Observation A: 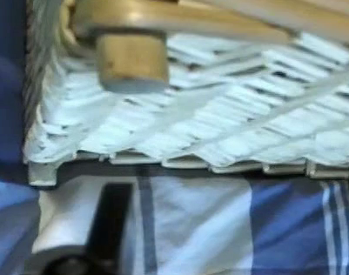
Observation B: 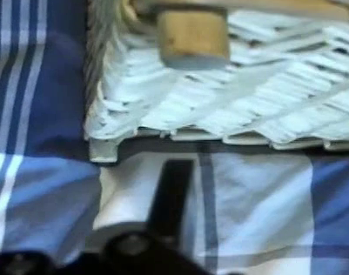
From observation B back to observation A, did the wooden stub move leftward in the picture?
yes
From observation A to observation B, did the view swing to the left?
yes
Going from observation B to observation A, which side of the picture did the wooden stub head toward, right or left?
left
